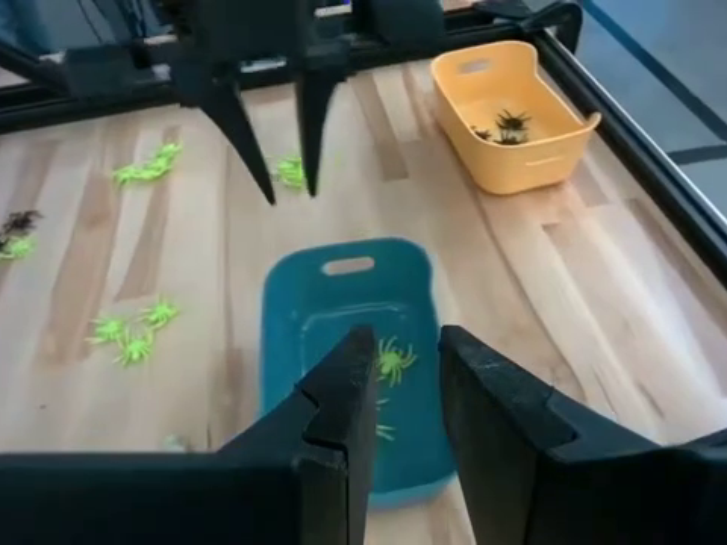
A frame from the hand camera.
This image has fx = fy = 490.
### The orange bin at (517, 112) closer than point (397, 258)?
nope

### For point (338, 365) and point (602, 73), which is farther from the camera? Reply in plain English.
Point (602, 73) is the farther one.

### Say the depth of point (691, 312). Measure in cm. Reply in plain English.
Point (691, 312) sits about 32.5 cm away.

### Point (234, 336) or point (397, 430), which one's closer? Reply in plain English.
The nearer one is point (397, 430).

